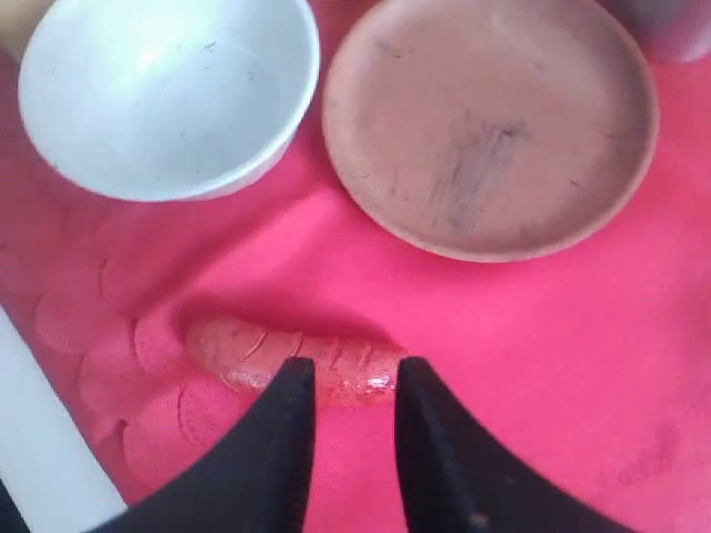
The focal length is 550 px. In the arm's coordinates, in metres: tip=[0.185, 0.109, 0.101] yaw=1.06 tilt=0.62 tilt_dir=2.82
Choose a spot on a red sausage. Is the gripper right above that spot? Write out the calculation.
Red sausage: at (242, 352)
Going straight down, the gripper lands at: (383, 393)
Gap right in the picture: about -0.057 m
Gap up in the picture: about 0.015 m
Picture right, in the arm's axes = (cos(yaw), sin(yaw)) = (cos(1.06), sin(1.06)) = (0.489, 0.872)
Picture up, in the arm's axes = (-sin(yaw), cos(yaw)) = (-0.872, 0.489)
Move = gap right * picture right + gap up * picture up = -0.057 * (0.489, 0.872) + 0.015 * (-0.872, 0.489) = (-0.041, -0.042) m
Target = tip + move = (0.185, 0.109) + (-0.041, -0.042) = (0.144, 0.067) m
Length of the move = sqrt((-0.041)^2 + (-0.042)^2) = 0.059 m
Lined up (within 0.02 m)? 0.059 >= 0.02, so no
